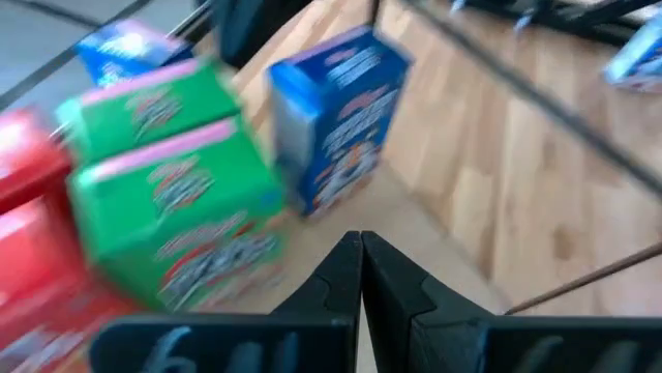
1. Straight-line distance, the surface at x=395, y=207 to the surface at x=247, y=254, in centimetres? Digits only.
14.3
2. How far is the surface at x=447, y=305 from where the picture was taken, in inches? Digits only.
2.4
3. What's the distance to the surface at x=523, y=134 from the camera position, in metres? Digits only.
0.404
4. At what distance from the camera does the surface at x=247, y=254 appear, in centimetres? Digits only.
17.2
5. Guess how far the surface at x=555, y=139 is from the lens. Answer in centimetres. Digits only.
40.5
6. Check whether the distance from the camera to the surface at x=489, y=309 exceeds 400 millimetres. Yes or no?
No.
